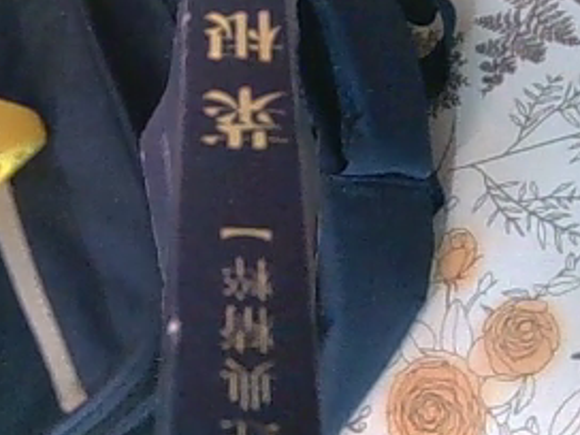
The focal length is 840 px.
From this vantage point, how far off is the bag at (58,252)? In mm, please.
Looks like 298 millimetres.

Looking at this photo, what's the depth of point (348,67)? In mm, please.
Its depth is about 286 millimetres.

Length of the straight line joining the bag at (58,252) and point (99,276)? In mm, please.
Close to 20 millimetres.

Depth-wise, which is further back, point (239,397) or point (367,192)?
I think point (367,192).

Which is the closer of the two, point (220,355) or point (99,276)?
Going with point (220,355).

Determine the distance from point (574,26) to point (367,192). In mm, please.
They're about 98 millimetres apart.

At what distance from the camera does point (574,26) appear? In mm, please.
Roughly 307 millimetres from the viewpoint.

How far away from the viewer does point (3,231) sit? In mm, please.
That's 308 millimetres.

